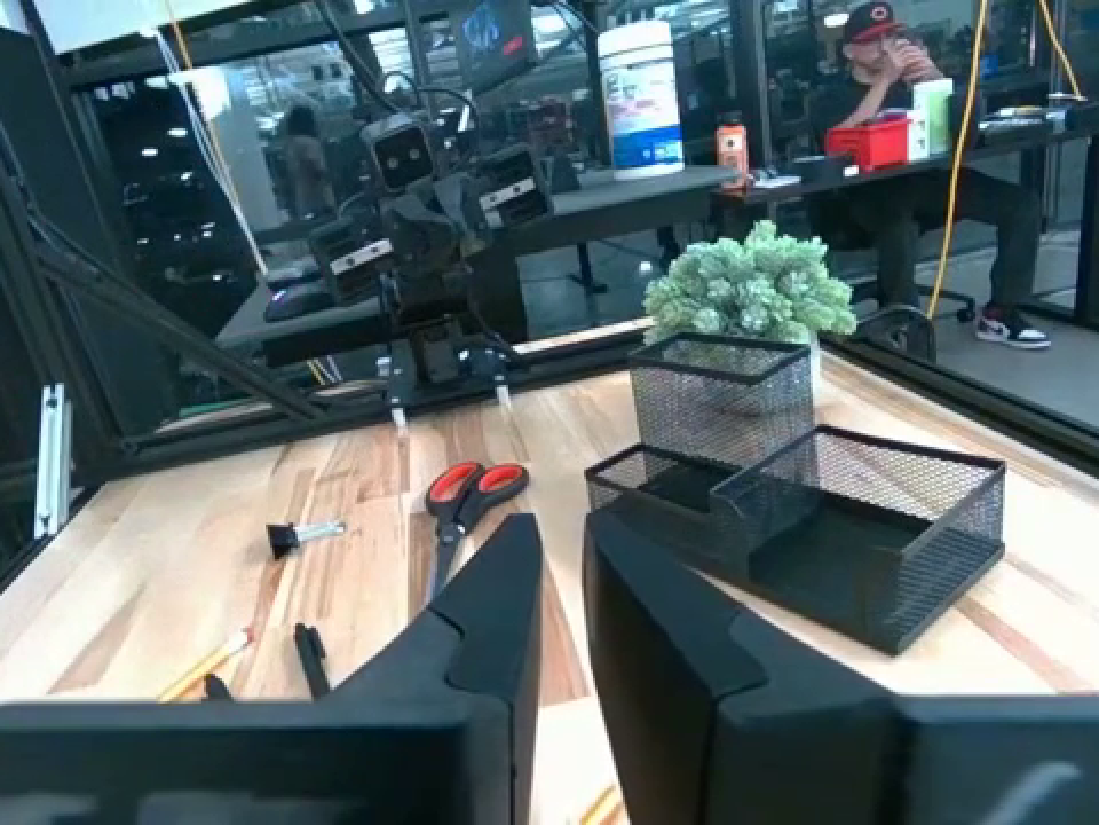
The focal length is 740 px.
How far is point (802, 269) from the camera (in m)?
0.55
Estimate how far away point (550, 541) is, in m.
0.48
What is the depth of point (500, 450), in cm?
62.8
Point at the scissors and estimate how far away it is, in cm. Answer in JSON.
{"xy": [472, 484], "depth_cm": 55.6}
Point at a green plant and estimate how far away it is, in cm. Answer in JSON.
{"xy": [752, 287], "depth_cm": 53.6}
